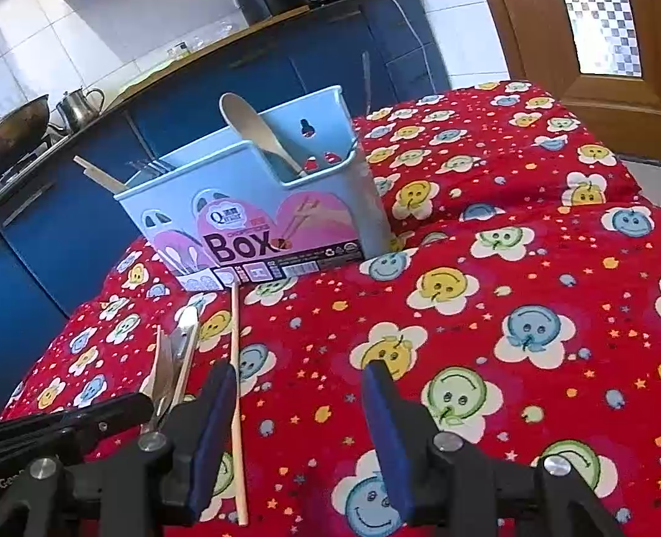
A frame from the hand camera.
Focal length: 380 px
1. So which is further, pixel (136, 87) or pixel (219, 411)?
pixel (136, 87)
2. Kindly provide the distance between pixel (136, 87) and pixel (219, 411).
~81.9 cm
3. How far is pixel (33, 94) from where the picture was taken?
~86.5 cm
4. What's the z-distance of pixel (346, 406) from the camera?
~17.0 cm
